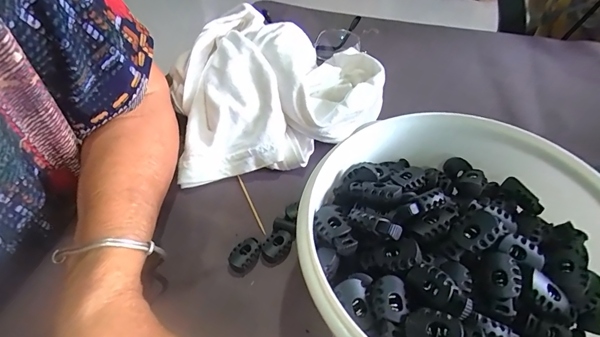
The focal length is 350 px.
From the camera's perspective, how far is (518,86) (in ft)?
1.392

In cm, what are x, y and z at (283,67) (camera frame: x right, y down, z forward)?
(-1.3, -8.3, 28.9)

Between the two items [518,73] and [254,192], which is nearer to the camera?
[254,192]

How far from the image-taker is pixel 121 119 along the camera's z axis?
0.250m

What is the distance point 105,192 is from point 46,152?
69 millimetres

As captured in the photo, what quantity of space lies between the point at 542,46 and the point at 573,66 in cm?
4.0

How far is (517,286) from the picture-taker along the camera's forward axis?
156mm

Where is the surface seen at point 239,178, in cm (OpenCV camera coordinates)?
(-4.9, 0.8, 28.9)

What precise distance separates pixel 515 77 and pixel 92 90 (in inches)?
17.18

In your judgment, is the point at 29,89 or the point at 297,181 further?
the point at 297,181

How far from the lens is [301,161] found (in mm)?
286

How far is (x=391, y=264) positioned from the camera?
6.71 inches

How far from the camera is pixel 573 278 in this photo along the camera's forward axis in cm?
16.3

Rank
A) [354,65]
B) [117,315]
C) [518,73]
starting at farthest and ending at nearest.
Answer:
[518,73]
[354,65]
[117,315]

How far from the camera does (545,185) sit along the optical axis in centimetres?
21.1

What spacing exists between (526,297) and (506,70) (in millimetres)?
349

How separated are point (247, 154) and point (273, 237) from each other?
7.3 centimetres

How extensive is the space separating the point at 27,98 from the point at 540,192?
0.306 meters

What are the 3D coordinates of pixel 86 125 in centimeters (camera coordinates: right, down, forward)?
(-14.5, -2.9, 24.0)

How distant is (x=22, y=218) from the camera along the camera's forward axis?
22.2cm

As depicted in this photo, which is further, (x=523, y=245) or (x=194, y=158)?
(x=194, y=158)

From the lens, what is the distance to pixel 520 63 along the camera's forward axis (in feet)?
1.359

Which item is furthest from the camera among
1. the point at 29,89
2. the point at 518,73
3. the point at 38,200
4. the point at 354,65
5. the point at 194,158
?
the point at 518,73
